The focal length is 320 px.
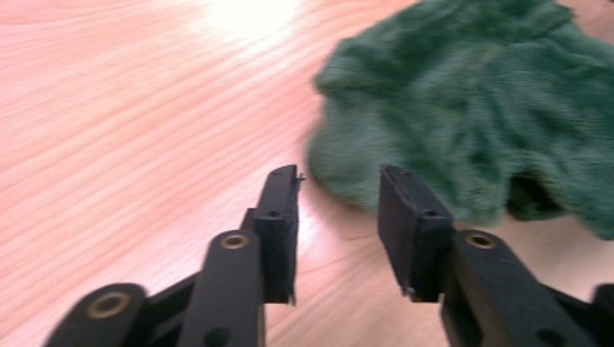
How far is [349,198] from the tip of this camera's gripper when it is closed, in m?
0.022

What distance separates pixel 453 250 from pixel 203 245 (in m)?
0.117

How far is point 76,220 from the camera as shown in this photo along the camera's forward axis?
5.89 inches

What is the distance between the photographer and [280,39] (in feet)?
0.702

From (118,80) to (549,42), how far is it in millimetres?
237

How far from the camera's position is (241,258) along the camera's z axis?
6.5 cm

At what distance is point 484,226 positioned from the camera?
0.478 ft

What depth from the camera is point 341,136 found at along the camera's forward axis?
140 mm

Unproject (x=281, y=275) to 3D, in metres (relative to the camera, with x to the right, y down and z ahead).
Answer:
(-0.006, 0.025, 0.077)

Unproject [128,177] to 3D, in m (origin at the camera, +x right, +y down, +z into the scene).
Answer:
(-0.092, 0.002, 0.161)

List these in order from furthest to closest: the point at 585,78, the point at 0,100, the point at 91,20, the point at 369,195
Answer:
the point at 91,20 → the point at 0,100 → the point at 585,78 → the point at 369,195

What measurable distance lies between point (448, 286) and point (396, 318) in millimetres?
84

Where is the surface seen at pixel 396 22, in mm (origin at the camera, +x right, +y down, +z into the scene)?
(43, -74, 152)

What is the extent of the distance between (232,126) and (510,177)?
14.9 cm

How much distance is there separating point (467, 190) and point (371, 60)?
0.241 feet

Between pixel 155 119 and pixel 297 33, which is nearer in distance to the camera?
pixel 155 119

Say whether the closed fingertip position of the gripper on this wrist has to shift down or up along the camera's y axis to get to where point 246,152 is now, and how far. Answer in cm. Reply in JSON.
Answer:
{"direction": "up", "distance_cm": 1.9}

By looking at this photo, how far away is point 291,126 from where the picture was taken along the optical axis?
184 millimetres

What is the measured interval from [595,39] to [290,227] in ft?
0.627

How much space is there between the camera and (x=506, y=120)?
0.146 metres

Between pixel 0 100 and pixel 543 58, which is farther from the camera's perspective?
pixel 0 100

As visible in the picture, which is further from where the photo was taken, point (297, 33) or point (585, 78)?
point (297, 33)

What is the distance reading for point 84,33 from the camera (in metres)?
0.200

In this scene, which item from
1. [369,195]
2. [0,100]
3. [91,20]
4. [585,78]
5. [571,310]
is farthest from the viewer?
[91,20]

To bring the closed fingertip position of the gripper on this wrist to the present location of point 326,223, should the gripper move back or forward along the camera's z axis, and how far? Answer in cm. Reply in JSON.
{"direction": "forward", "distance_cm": 4.7}

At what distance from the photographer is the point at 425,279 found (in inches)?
3.06

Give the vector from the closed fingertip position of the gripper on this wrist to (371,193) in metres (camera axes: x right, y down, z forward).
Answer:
(0.016, 0.000, 0.013)
